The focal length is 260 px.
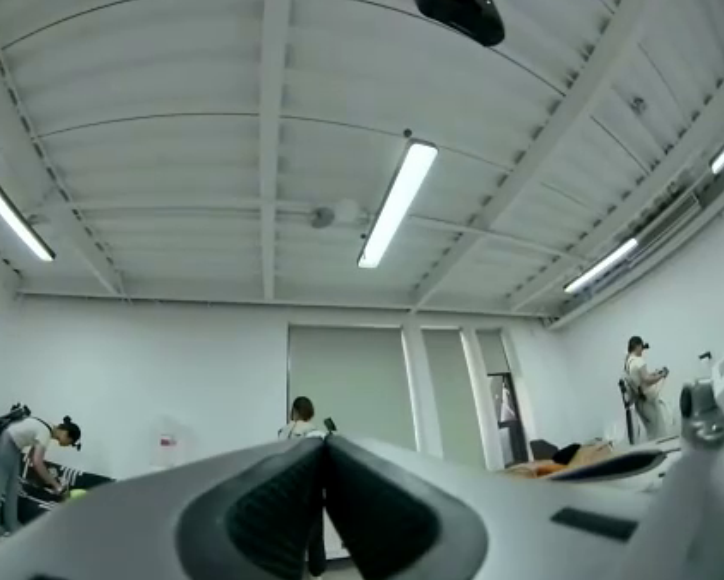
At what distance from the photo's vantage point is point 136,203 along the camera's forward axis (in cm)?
155.8

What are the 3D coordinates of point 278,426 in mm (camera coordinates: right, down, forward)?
(-796, 1352, 2250)

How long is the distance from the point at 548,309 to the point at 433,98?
424.7 centimetres

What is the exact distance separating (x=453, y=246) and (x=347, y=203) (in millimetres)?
1383

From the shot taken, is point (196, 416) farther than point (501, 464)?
No

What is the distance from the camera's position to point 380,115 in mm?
1459

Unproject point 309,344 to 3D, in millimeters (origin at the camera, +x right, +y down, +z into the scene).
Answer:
(-604, 632, 2922)

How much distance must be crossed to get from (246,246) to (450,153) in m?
1.874

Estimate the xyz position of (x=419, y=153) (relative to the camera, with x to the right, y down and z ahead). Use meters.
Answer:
(0.334, -0.764, 1.388)

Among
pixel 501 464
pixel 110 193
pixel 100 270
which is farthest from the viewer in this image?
pixel 501 464

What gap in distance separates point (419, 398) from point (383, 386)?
45.2 centimetres

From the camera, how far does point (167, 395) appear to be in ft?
6.617

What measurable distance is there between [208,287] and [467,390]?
137.72 inches

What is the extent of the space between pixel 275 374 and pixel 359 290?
140.4cm

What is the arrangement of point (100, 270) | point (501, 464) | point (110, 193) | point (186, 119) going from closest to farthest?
point (186, 119) < point (110, 193) < point (100, 270) < point (501, 464)

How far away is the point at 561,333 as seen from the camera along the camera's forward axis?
174.86 inches

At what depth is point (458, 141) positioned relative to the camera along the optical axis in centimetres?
166.3

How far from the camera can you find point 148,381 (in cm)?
200.7

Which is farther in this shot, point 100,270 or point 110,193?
point 100,270

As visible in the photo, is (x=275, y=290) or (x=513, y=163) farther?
(x=275, y=290)

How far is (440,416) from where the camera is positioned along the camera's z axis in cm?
292.3

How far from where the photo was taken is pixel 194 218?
1.870 m

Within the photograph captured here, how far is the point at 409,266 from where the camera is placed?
288.3cm
